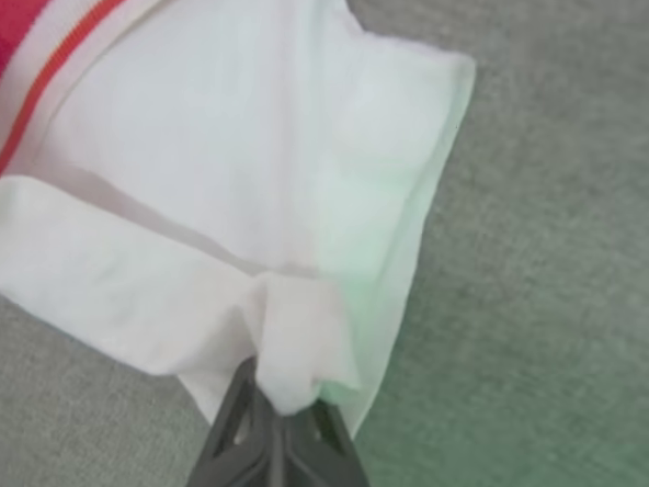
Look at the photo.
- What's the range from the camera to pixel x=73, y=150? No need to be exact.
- Depth: 13 centimetres.
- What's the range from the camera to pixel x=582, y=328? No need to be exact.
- Depth: 11 centimetres.
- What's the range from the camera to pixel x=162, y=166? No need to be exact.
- Depth: 12 centimetres.
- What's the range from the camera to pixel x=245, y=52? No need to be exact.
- Depth: 12 centimetres.
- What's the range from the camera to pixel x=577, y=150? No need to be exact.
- Depth: 11 centimetres.
